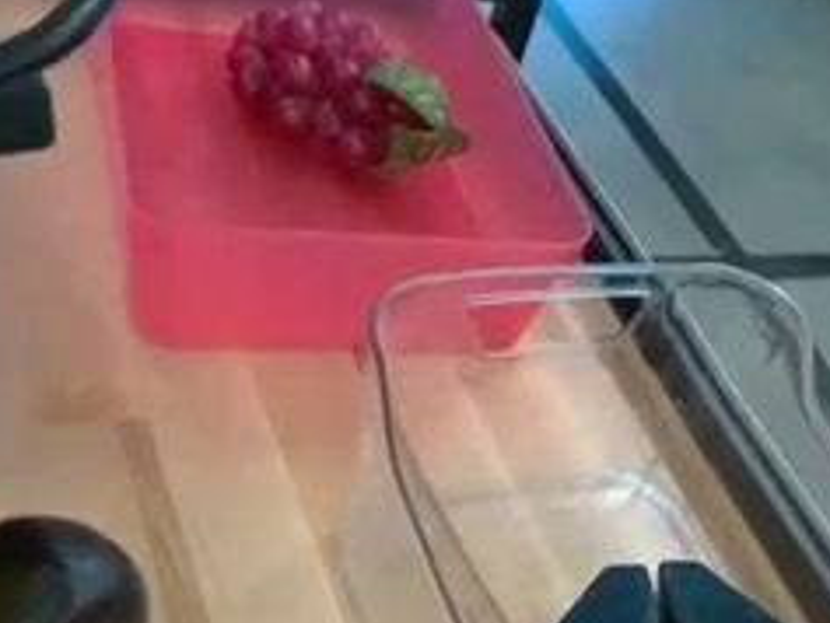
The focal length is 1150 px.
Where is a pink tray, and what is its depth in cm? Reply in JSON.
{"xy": [274, 243], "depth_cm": 41.6}
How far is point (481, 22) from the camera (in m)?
0.570
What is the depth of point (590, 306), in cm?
55.5
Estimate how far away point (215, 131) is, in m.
0.545
